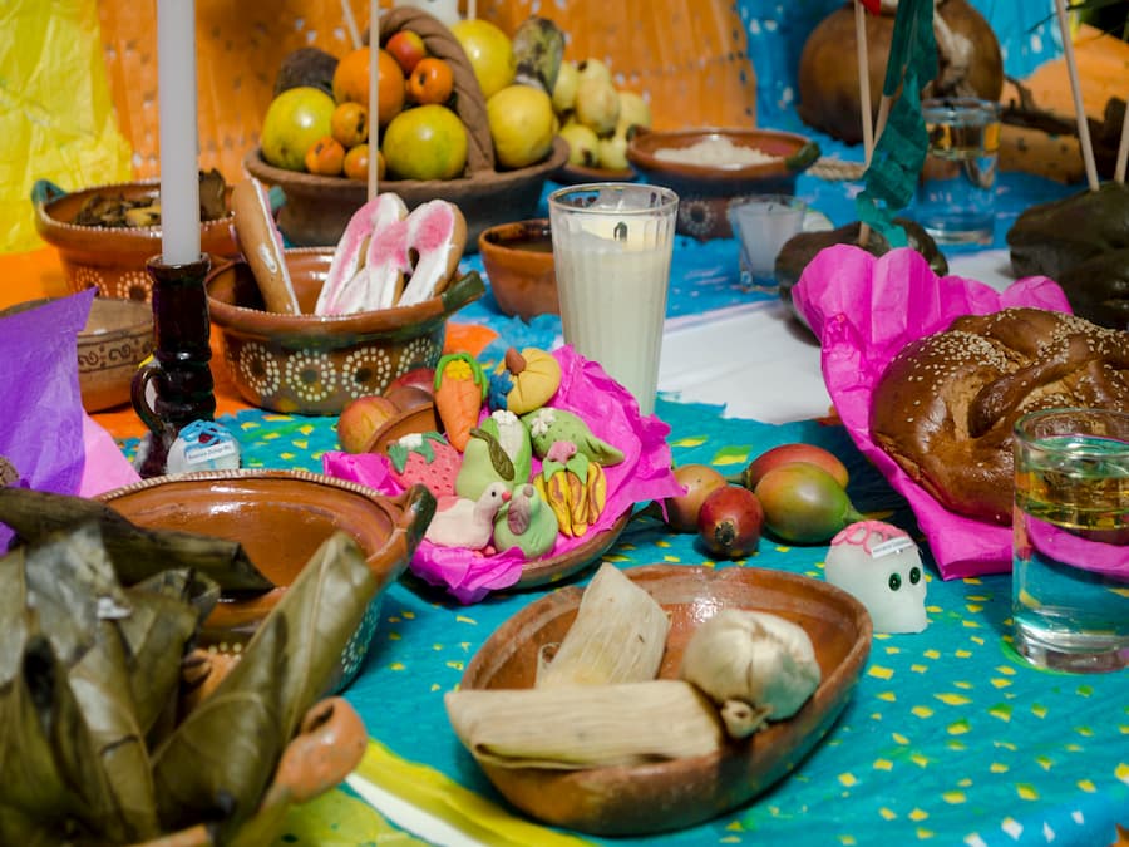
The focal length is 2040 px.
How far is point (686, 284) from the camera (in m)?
1.833
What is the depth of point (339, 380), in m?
1.432
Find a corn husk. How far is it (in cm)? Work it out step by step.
Pixel: (585, 724)
Endpoints: (452, 724), (720, 724)
Size in the image = 720 - 452 = 268 px
Physical size ~ 12.3 cm
Depth = focal length * physical size / size in the image = 2040 * 12.3 / 268 = 93.6 cm
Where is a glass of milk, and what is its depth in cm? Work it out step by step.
Pixel: (616, 277)
Endpoints: (606, 185), (644, 413)
Size in the image = sqrt((644 - 606)**2 + (413 - 185)**2) = 231 px
Physical size ~ 15.1 cm
Depth = focal length * physical size / size in the image = 2040 * 15.1 / 231 = 133.4 cm
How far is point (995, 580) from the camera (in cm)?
120.8
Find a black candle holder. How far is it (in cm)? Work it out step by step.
Pixel: (176, 359)
Endpoints: (161, 474), (186, 264)
Size in the image = sqrt((186 - 161)**2 + (474 - 264)**2) = 211 px
Physical size ~ 12.8 cm
Depth = focal length * physical size / size in the image = 2040 * 12.8 / 211 = 123.8 cm
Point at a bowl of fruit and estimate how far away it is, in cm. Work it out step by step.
Pixel: (417, 132)
Endpoints: (243, 162), (550, 104)
Size in the image = sqrt((550 - 243)**2 + (162 - 104)**2) = 312 px
Physical size ~ 27.8 cm
Depth = focal length * physical size / size in the image = 2040 * 27.8 / 312 = 181.8 cm
